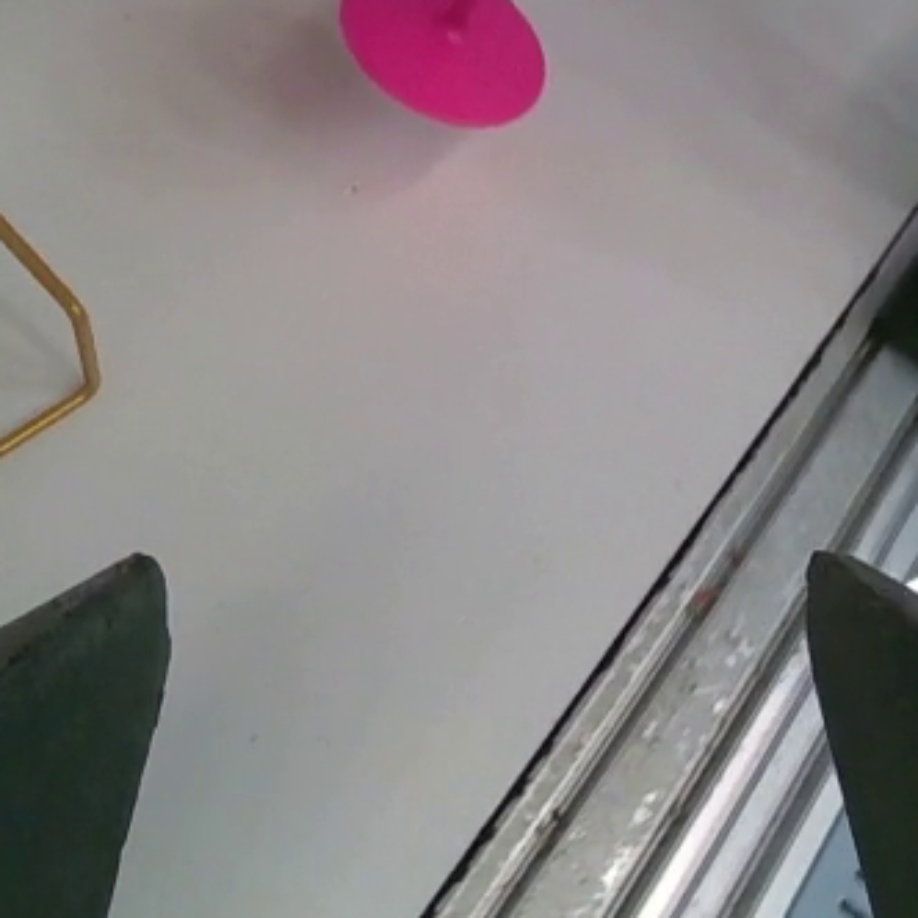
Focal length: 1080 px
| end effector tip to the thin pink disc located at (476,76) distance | 10.1 inches |
